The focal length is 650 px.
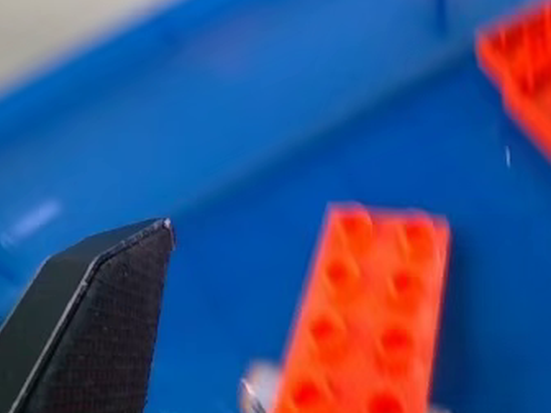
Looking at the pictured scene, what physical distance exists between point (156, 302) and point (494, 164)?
112 mm

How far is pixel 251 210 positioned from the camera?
7.22 inches

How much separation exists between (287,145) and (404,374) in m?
0.08

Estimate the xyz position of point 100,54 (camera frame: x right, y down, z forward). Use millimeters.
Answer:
(-40, -34, 147)

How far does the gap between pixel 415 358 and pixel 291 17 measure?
8.7cm

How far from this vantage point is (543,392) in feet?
0.47

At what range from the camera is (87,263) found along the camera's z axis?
0.252 feet

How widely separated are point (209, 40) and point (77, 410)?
107 mm

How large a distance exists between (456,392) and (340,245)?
0.04 metres

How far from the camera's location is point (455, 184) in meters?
0.17

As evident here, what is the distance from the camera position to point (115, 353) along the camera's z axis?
0.08 meters

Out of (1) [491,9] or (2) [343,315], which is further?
(1) [491,9]

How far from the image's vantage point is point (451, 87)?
187mm

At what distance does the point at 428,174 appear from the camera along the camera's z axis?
0.18 meters

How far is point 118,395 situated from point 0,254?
113 millimetres

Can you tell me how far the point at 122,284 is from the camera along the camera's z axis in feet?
0.27

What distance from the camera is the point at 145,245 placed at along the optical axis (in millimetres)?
91

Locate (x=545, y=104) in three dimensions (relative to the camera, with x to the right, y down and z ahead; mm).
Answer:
(72, -27, 169)

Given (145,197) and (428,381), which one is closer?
(428,381)

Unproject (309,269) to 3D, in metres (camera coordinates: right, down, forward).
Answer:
(0.009, 0.017, 0.171)
